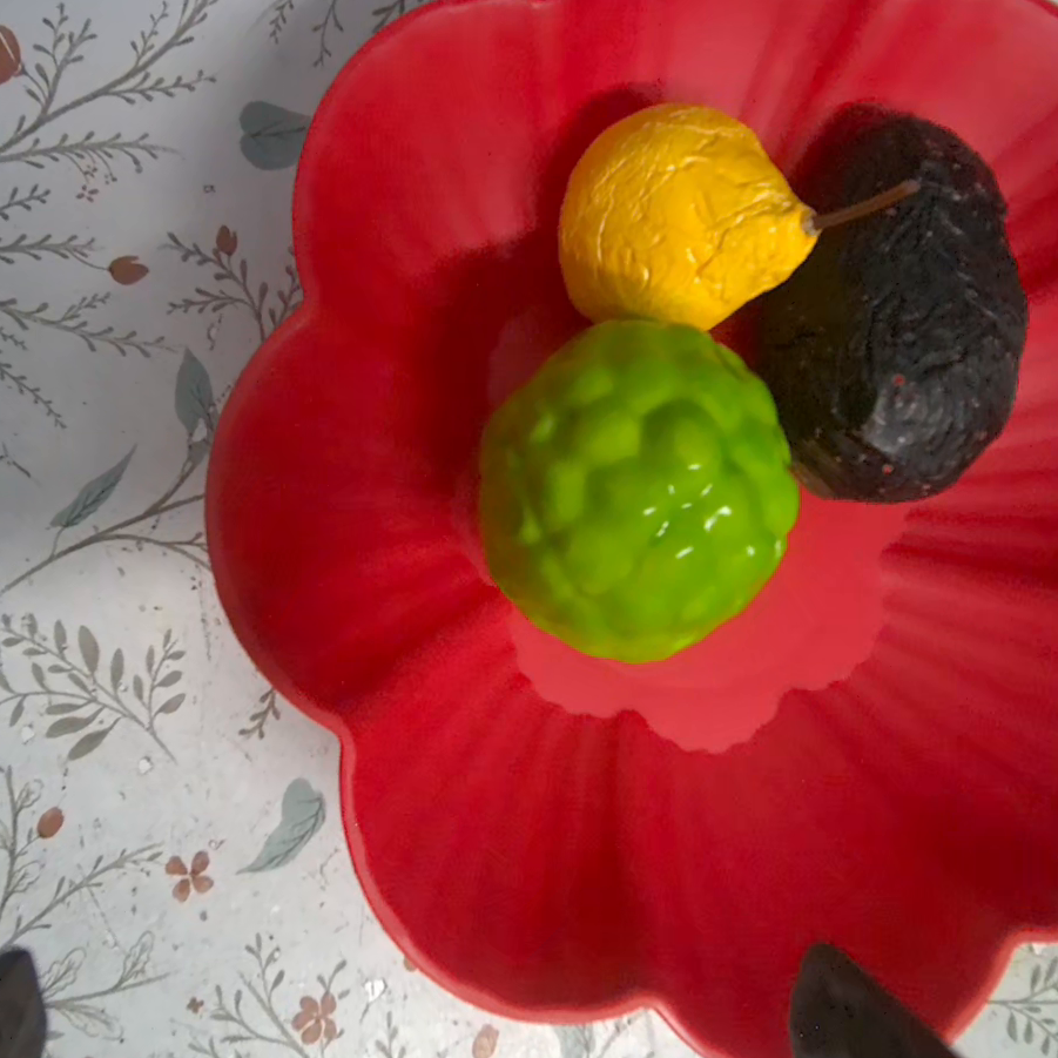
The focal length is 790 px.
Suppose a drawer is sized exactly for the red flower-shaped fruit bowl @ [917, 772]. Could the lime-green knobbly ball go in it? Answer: Yes.
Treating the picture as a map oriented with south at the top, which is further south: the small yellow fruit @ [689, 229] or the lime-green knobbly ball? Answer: The small yellow fruit.
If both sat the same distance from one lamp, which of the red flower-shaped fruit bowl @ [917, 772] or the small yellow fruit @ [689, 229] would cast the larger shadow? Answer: The red flower-shaped fruit bowl.
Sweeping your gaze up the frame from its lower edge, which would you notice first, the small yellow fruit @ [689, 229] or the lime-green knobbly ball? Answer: The lime-green knobbly ball.
